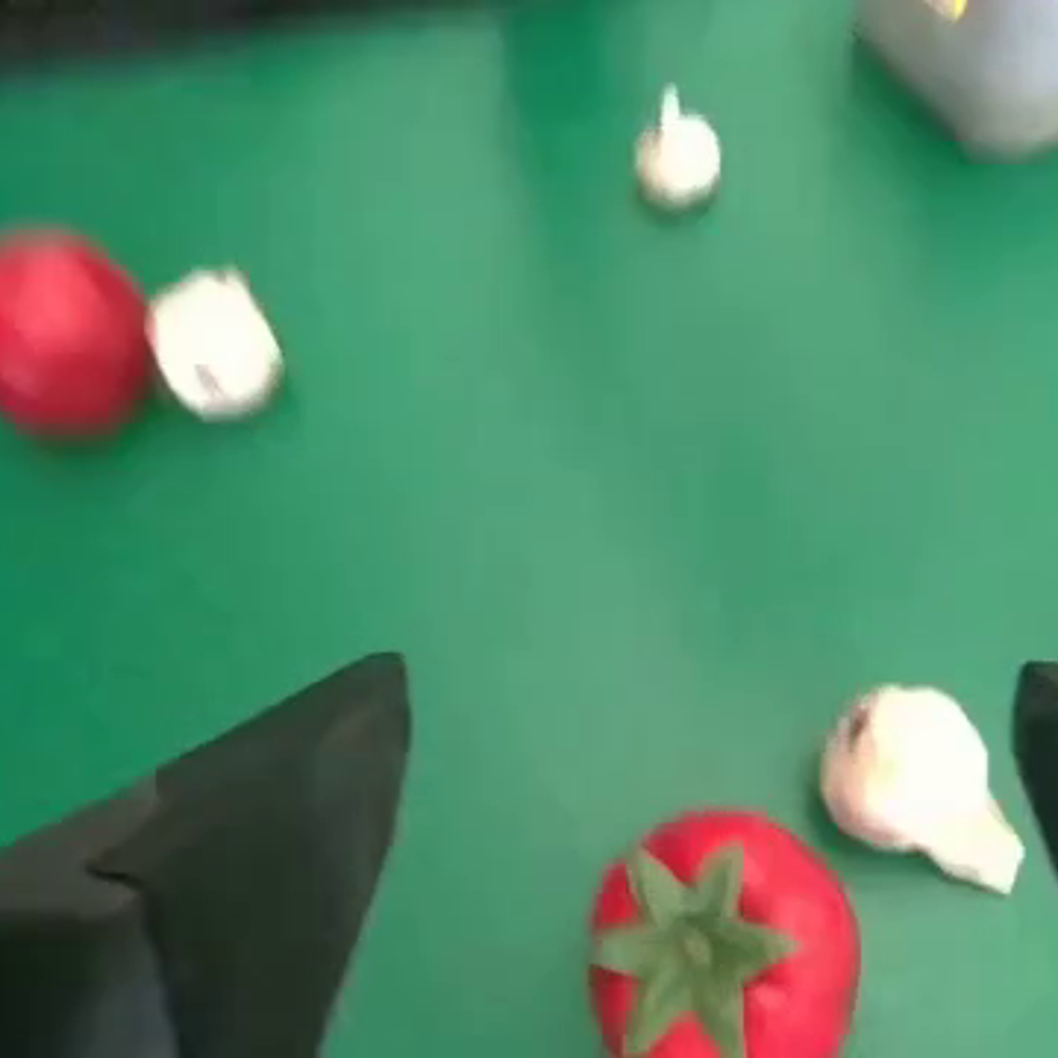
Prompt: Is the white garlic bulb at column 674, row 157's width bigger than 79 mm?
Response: No

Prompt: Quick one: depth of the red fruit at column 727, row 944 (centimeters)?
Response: Somewhere near 20.8 cm.

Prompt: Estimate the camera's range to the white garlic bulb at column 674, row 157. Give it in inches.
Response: Estimated at 15.5 in.

